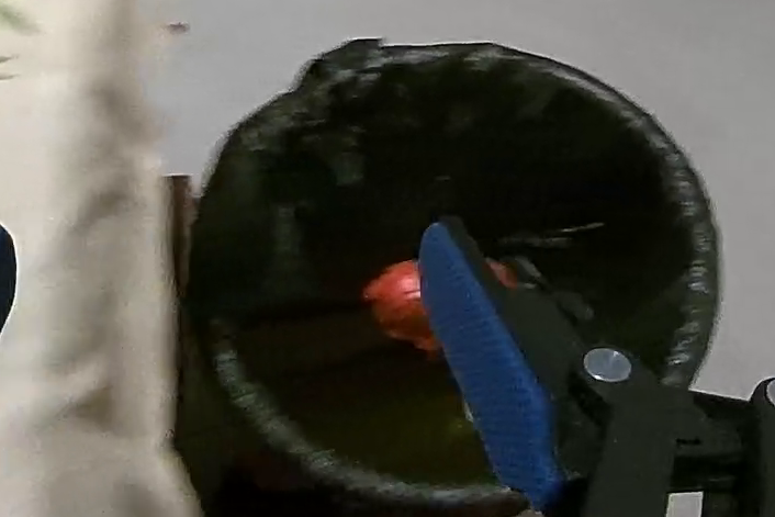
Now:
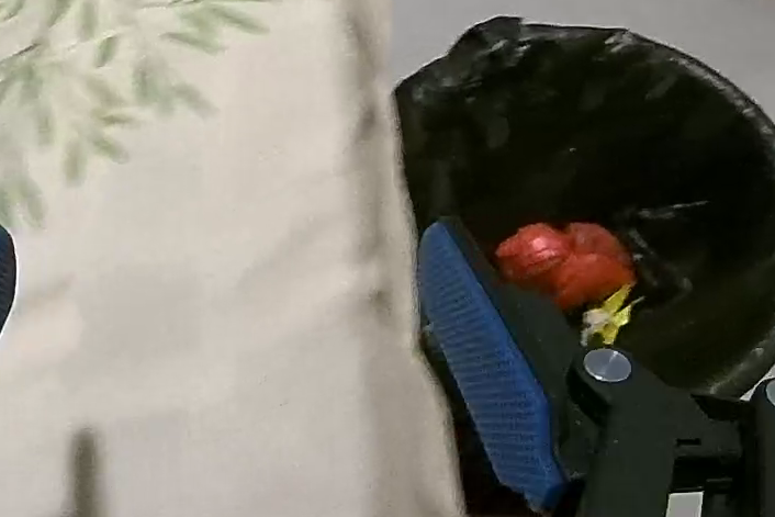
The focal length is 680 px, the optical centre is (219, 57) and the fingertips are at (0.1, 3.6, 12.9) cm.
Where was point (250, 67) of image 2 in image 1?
out of view
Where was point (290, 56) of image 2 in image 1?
[12, 141]
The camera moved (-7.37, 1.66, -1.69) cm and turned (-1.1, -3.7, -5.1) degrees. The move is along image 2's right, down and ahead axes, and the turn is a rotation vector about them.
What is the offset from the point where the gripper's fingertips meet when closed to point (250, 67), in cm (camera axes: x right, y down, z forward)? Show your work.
In image 1: out of view, so can't triangulate
Depth: about 21.3 cm
Right of the camera = (x - centre x) * depth / focal length = (250 - 219) * 21.3 / 680 = 1.0 cm
Down from the camera = (y - centre y) * depth / focal length = (67 - 57) * 21.3 / 680 = 0.3 cm
From the fingertips = (right, down, depth) - fingertips = (1.0, 0.3, 21.3) - (0.1, 3.6, 12.9) = (0.9, -3.3, 8.4) cm
Between the fingers? no
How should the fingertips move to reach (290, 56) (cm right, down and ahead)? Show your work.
In image 1: (12, 141)
Lens distortion: small
Corrected for the turn = (12, 141) rotated by (1.1, 3.7, 5.1) degrees = (54, 110)
Parallax in x = 54 - 290 = -236 px
Pixels from centre = 54 - 219 = -165 px
Depth = (focal length * move right - pixels from centre * move ahead) / parallax = (680 * (-7.37) - (-165) * (-1.69)) / (-236) = (-5011.6 - 278.85) / (-236) = -5290.45 / (-236) = 22.4 cm
Right of the camera = (x - centre x) * depth / focal length = (290 - 219) * 22.4 / 680 = 2.3 cm
Down from the camera = (y - centre y) * depth / focal length = (56 - 57) * 22.4 / 680 = 0.0 cm
From the fingertips = (right, down, depth) - fingertips = (2.3, 0.0, 22.4) - (0.1, 3.6, 12.9) = (2.2, -3.6, 9.5) cm
Between the fingers? no
